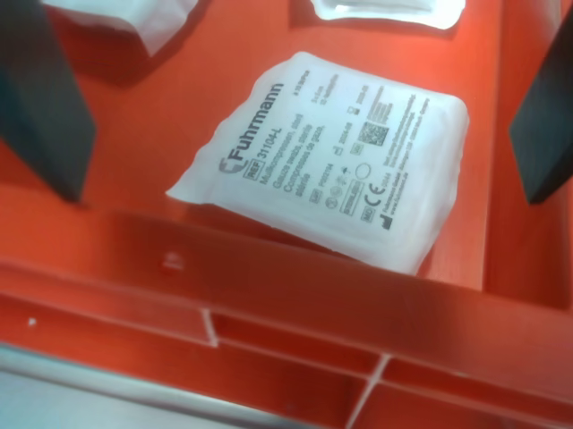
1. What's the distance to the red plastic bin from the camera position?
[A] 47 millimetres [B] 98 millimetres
[B] 98 millimetres
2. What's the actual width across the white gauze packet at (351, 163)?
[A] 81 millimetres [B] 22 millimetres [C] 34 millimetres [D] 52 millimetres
[A] 81 millimetres
